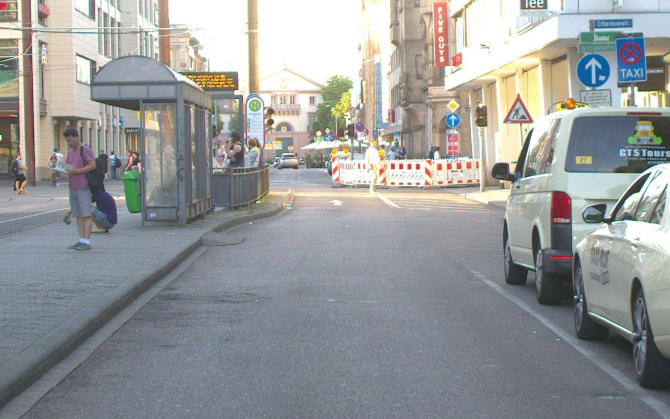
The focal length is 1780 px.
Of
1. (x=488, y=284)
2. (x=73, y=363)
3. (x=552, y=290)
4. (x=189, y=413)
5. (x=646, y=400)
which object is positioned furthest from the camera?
(x=488, y=284)

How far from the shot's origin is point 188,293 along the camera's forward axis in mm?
19125

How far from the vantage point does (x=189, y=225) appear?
3143cm

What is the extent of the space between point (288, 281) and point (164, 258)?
269 cm

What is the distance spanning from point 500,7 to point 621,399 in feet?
183

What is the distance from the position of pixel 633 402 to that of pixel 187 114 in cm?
2137

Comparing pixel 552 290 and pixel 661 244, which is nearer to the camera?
pixel 661 244

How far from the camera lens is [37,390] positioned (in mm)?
11216

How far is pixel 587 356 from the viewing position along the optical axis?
13.3 metres

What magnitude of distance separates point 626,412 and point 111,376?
3.64 meters

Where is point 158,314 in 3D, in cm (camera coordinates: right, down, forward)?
(-163, 97, 1653)

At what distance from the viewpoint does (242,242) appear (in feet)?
94.2

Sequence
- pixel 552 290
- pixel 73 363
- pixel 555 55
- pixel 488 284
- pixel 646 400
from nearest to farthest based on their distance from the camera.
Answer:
pixel 646 400
pixel 73 363
pixel 552 290
pixel 488 284
pixel 555 55

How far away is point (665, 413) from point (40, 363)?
4112mm

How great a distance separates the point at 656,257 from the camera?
11624 millimetres

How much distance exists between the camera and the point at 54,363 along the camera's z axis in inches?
473

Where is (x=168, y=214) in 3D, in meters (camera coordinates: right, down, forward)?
(-2.98, 0.09, 31.78)

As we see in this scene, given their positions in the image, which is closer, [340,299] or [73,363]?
[73,363]

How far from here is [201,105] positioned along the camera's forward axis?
32047 mm

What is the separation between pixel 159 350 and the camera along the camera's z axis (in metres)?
13.7

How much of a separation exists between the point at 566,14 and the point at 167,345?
109ft

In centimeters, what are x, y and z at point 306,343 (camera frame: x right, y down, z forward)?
(-22, 105, 1406)

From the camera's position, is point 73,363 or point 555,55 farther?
point 555,55
